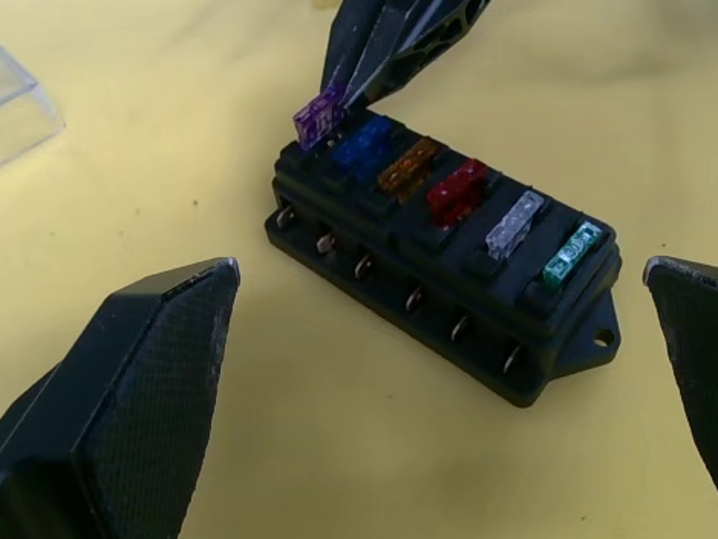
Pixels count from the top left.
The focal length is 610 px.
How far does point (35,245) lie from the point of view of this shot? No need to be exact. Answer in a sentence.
Point (35,245) sits 19 cm from the camera.
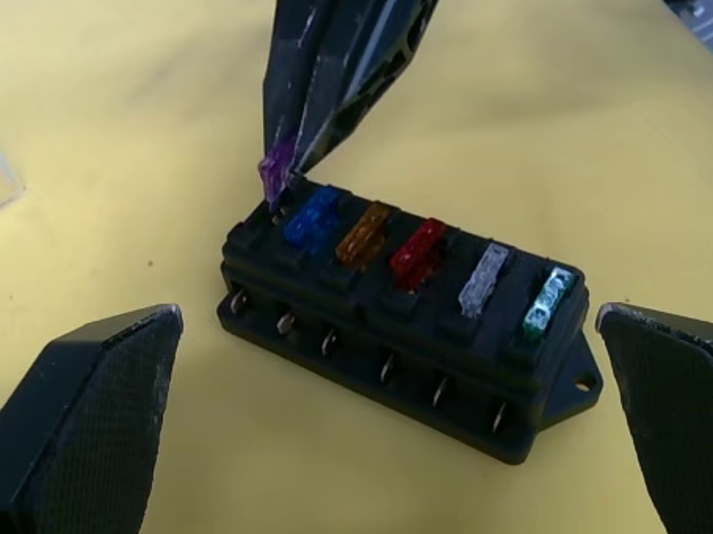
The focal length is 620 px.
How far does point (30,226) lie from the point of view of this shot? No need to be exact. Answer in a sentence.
Point (30,226) sits 20 cm from the camera.
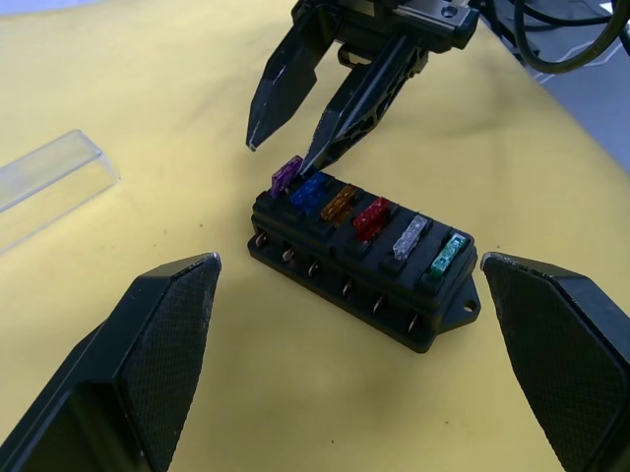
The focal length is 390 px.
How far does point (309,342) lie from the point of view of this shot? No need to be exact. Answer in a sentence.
Point (309,342) sits 16 cm from the camera.
